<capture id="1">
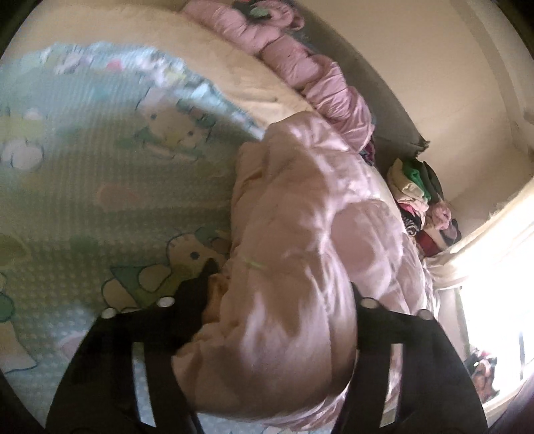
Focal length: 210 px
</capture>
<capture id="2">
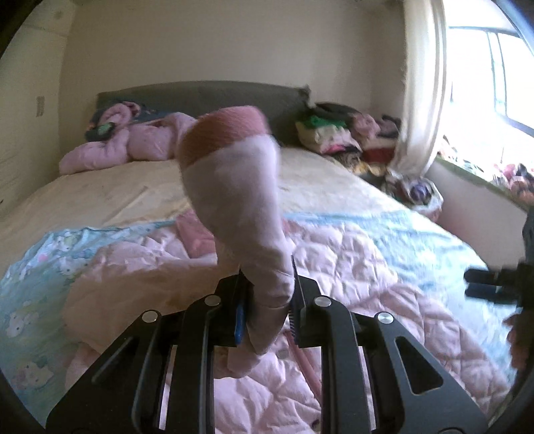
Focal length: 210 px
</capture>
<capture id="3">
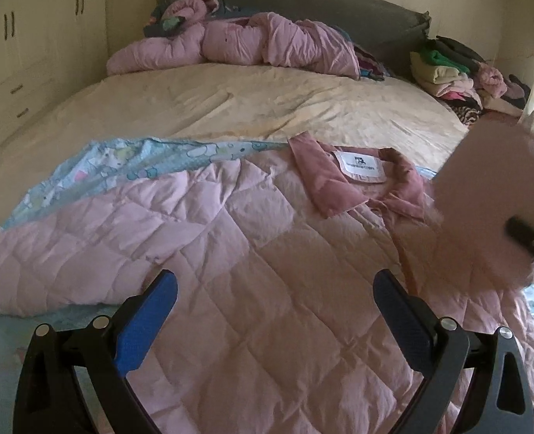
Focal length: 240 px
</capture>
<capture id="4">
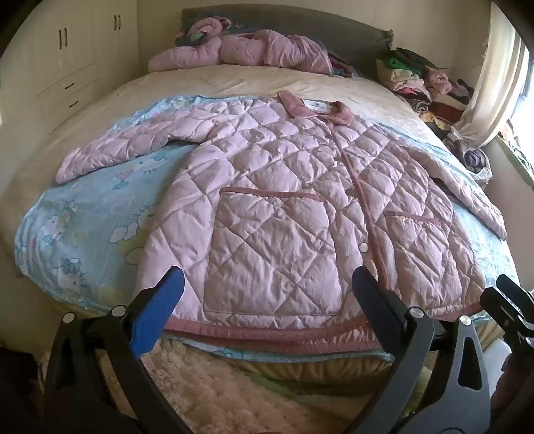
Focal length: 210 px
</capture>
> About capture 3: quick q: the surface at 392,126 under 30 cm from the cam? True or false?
false
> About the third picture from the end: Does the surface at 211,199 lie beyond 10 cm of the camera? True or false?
false
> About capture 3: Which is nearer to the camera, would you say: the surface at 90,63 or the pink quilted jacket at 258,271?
The pink quilted jacket at 258,271.
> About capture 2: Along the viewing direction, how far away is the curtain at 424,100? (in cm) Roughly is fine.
Roughly 117 cm from the viewpoint.
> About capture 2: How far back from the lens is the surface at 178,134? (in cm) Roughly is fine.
Maybe 107 cm.
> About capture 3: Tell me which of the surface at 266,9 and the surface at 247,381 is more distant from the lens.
That would be the surface at 266,9.
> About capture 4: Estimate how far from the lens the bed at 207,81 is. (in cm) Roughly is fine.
Maybe 85 cm.
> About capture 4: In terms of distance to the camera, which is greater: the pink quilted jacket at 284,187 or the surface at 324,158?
That would be the surface at 324,158.
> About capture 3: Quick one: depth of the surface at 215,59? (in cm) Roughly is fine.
The depth is 101 cm.
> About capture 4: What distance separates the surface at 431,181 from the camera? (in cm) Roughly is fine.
About 38 cm from the camera.
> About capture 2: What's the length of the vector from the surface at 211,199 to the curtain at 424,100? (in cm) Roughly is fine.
Around 201 cm.
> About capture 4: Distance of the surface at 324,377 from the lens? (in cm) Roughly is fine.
19 cm, roughly.
